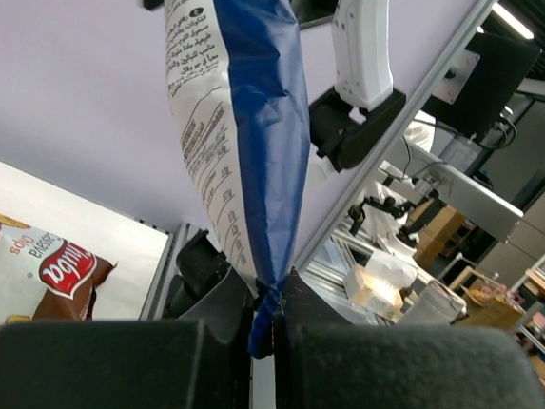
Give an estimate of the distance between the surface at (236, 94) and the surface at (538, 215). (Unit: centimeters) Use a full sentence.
The distance from the surface at (236, 94) to the surface at (538, 215) is 483.3 centimeters.
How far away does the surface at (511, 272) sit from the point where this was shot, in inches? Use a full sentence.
The range from the camera to the surface at (511, 272) is 155.3 inches.
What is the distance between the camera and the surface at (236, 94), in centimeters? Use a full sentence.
The depth of the surface at (236, 94) is 9.8 centimeters.
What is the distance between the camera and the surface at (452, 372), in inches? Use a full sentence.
The range from the camera to the surface at (452, 372) is 1.2 inches.
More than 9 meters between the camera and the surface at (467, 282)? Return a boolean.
false
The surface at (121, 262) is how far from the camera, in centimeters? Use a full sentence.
Along the camera's viewing axis, the surface at (121, 262) is 62.4 centimeters out.
